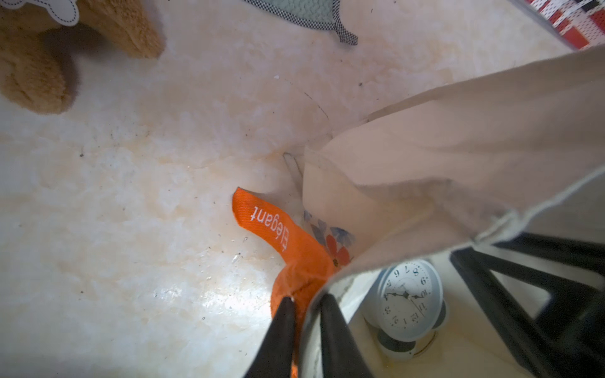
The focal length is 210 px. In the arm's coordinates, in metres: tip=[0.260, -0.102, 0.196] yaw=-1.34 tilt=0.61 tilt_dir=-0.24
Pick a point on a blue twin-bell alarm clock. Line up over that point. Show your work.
Blue twin-bell alarm clock: at (404, 307)
Going straight down, the gripper lands at: (306, 306)
Error right in the picture ≈ 0.183 m
Error up in the picture ≈ -0.089 m
Picture right, in the arm's axes = (cos(yaw), sin(yaw)) = (cos(-1.34), sin(-1.34)) = (0.229, -0.973)
Picture up, in the arm's axes = (-sin(yaw), cos(yaw)) = (0.973, 0.229)
Move = error right × picture right + error up × picture up = 0.183 × (0.229, -0.973) + (-0.089) × (0.973, 0.229) = (-0.045, -0.198) m
Target = tip + move = (0.260, -0.102) + (-0.045, -0.198) = (0.215, -0.300) m
Length of the move = √((-0.045)² + (-0.198)²) = 0.203 m
Already lined up (within 0.02 m)? 0.203 ≥ 0.02, so no
